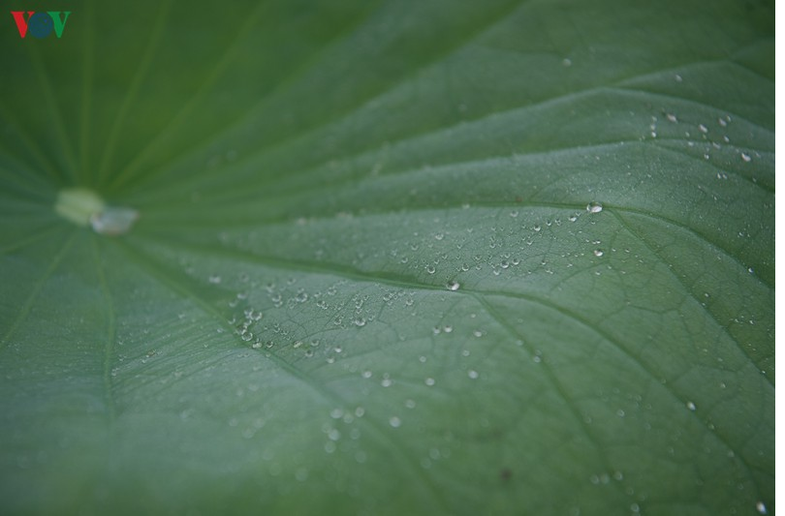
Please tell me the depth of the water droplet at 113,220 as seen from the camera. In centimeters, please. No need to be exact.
30
